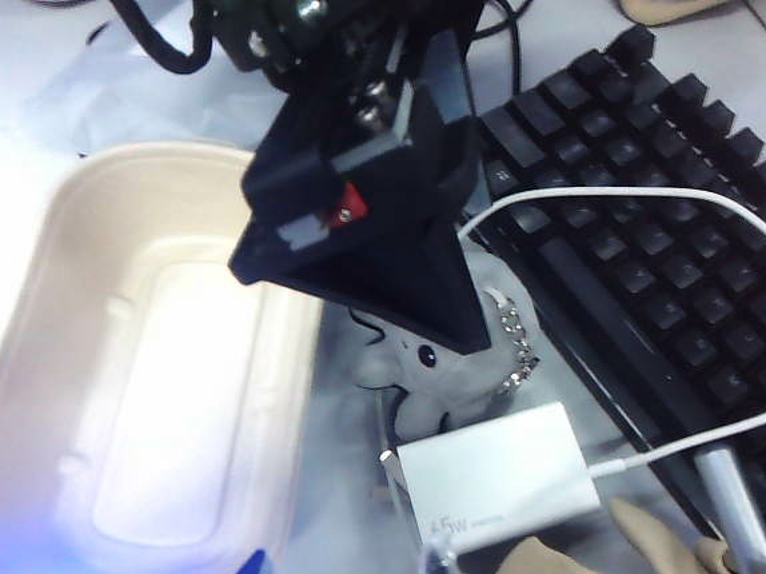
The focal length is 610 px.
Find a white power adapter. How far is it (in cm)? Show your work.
Location: (491, 481)
Edge pixels: (413, 504), (581, 456)
Apparent size = √((581 - 413)² + (504 - 456)²) = 175 px
Physical size ≈ 6.5 cm
Distance from the camera = focal length · physical size / apparent size = 610 · 6.5 / 175 = 22.7 cm
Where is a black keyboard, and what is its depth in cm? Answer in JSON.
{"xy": [675, 307], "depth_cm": 25.9}
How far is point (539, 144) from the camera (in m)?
0.291
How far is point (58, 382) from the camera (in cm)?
24.6
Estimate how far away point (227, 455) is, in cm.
25.2
